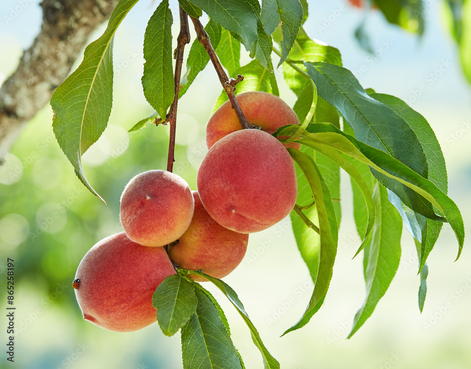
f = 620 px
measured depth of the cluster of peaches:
42.1 cm
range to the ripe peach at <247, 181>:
39.3 cm
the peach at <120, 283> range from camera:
41.3 cm
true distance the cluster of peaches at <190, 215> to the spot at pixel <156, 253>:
3.5 cm
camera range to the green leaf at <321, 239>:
42.2 cm
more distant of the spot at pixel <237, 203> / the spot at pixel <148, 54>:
the spot at pixel <148, 54>
